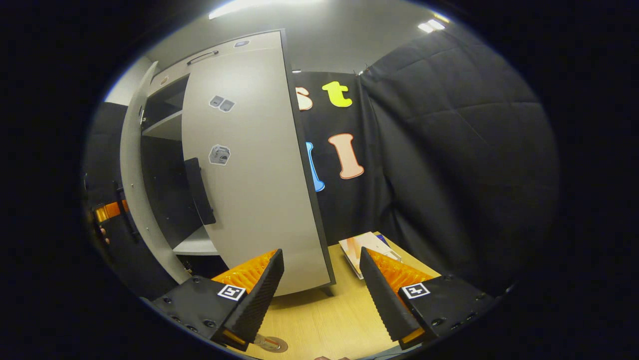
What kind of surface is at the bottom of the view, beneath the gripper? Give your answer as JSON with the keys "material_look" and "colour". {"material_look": "wood", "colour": "light yellowish brown"}
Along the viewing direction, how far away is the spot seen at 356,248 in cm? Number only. 63.7
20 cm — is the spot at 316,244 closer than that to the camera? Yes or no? no
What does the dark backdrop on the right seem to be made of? Black fabric
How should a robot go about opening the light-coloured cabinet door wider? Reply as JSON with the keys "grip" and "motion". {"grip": "hold the dark handle on the door", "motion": "pull gently and let the door swing on its hinges"}
